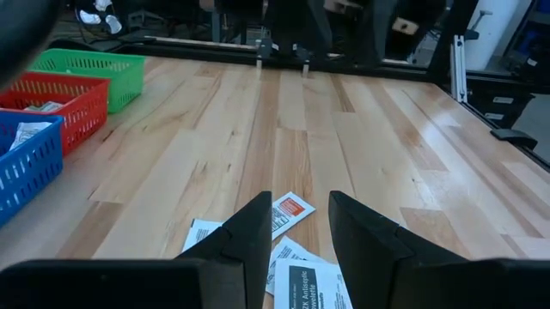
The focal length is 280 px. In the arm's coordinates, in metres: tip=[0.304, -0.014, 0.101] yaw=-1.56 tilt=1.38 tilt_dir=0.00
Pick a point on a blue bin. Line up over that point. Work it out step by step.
Blue bin: at (31, 164)
Spot straight below the gripper: below the image
Gap right in the image: about -0.218 m
Gap up in the image: about 0.116 m
Image right, in the arm's axes = (cos(yaw), sin(yaw)) = (cos(-1.56), sin(-1.56)) = (0.011, -1.000)
Image up, in the arm's axes = (-sin(yaw), cos(yaw)) = (1.000, 0.011)
Move = gap right * image right + gap up * image up = -0.218 * (0.011, -1.000) + 0.116 * (1.000, 0.011) = (0.114, 0.219) m
Target = tip + move = (0.304, -0.014) + (0.114, 0.219) = (0.418, 0.205) m
Distance to move = sqrt(0.114^2 + 0.219^2) = 0.247 m
Lined up to begin with (within 0.02 m)? 0.247 >= 0.02, so no
